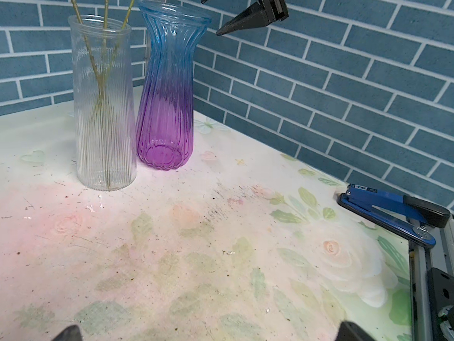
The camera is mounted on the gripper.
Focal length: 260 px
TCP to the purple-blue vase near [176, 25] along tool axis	336 millimetres
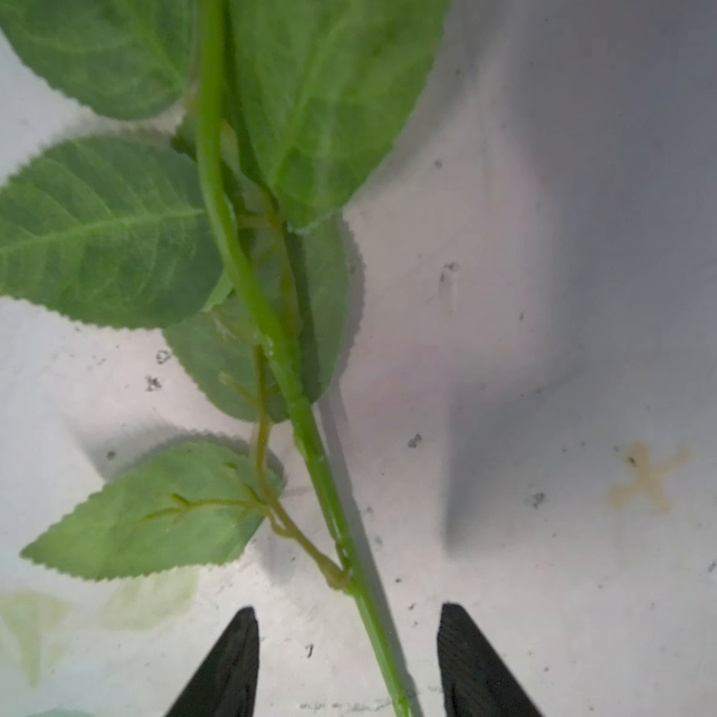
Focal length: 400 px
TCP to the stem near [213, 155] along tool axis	20 millimetres
